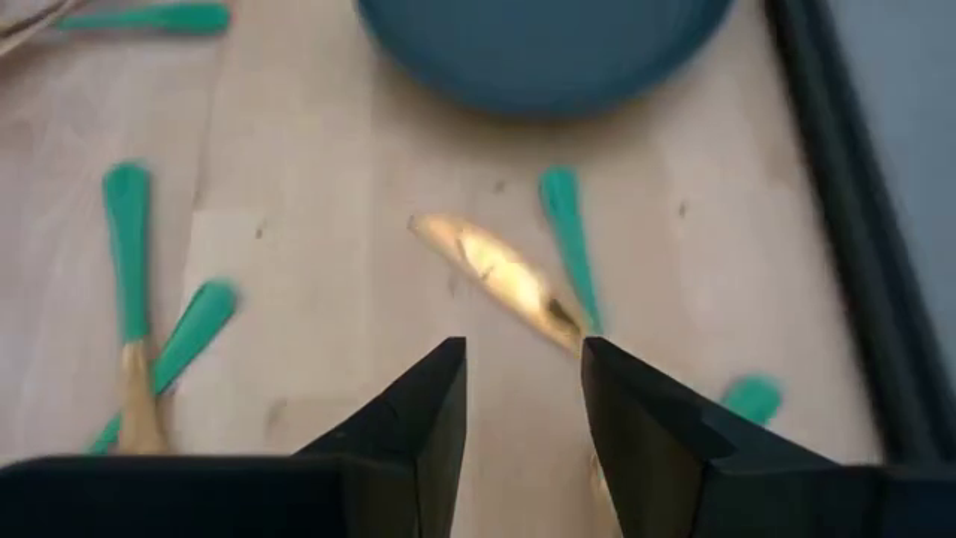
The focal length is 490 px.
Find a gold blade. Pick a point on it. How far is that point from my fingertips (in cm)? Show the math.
Where the fingertips would meet: at (527, 354), depth ≈ 10.9 cm
Gold blade: at (472, 248), depth ≈ 22.2 cm
Ahead = object depth - fingertip depth = 22.2 - 10.9 = 11.3 cm
Right of the fingertips ≈ -1.4 cm
Down from the fingertips ≈ -2.9 cm
Total distance = sqrt(ahead^2 + right^2 + down^2) = sqrt(11.3^2 + (-1.4)^2 + (-2.9)^2) = 11.7 cm
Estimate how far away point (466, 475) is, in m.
0.195
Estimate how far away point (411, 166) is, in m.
0.238
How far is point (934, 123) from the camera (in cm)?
21.0
